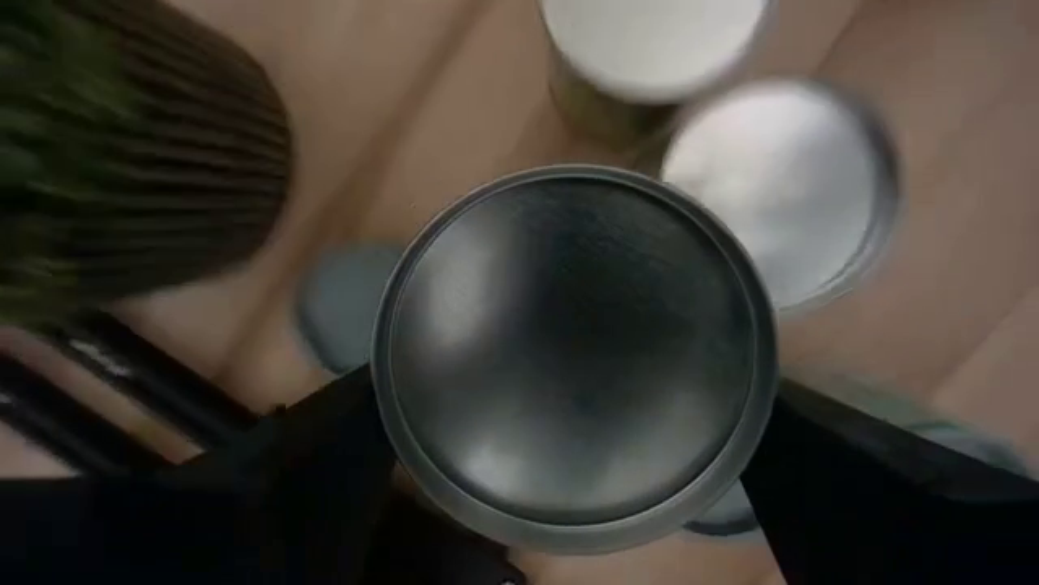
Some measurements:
<question>What's the camera's distance to the can? No need to be exact. Spell it out.</question>
<answer>four inches</answer>
<question>How far should the jaws open to grab the can? No need to be exact. Spell it out.</question>
<answer>three inches</answer>
